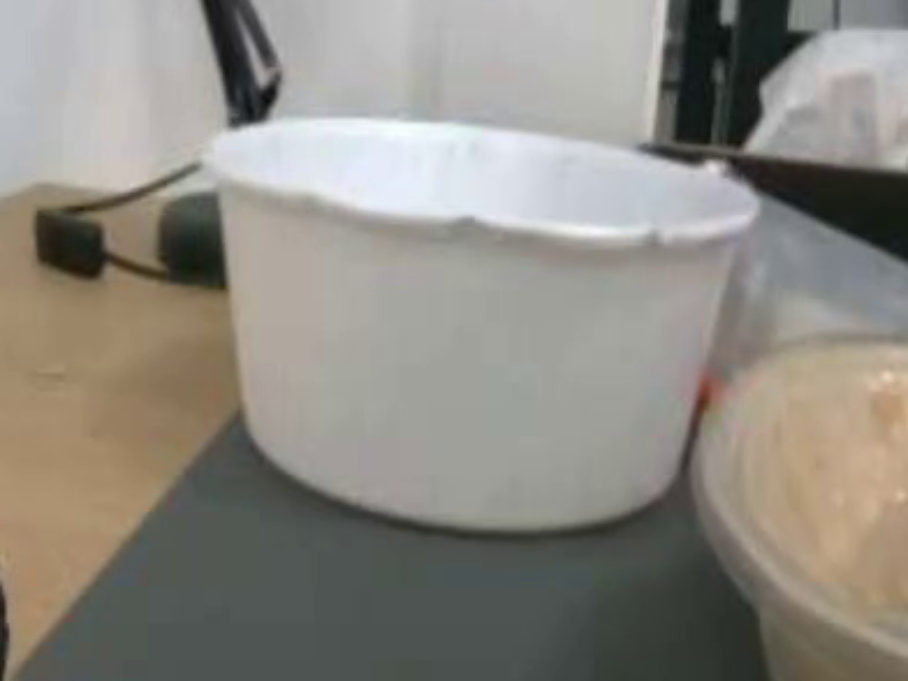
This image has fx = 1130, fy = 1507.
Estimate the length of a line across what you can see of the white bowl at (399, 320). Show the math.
True size: about 18.2 cm
Edge pixels: (233, 302), (704, 355)
Apparent size = sqrt((704 - 233)^2 + (355 - 302)^2) = 474 px
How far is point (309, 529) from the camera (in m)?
0.42
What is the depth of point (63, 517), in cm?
42.3
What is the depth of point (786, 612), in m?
0.23
